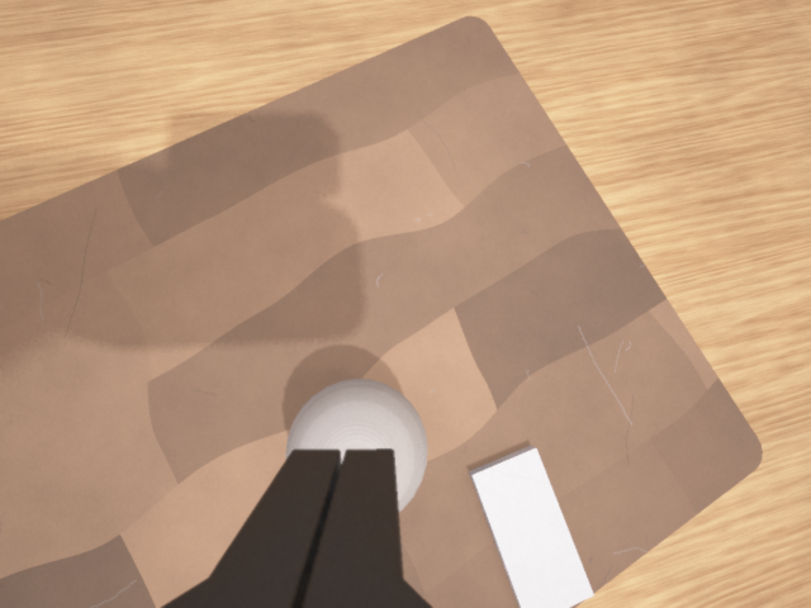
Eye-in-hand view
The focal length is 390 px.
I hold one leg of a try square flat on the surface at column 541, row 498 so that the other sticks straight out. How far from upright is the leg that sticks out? around 0 deg
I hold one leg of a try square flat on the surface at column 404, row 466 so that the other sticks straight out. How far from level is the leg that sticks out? around 52 deg
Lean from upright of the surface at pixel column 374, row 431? around 65 deg
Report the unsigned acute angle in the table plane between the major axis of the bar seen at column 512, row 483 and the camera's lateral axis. around 70 deg
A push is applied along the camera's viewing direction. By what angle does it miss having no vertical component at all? around 80 deg
